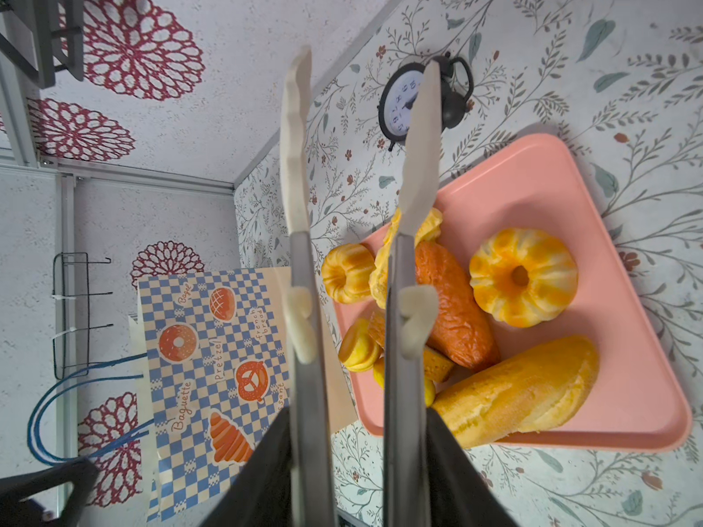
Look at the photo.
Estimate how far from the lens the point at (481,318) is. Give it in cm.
30.1
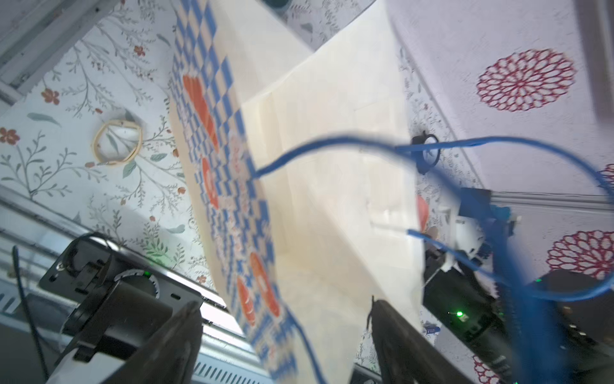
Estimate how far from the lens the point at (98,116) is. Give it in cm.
30.0
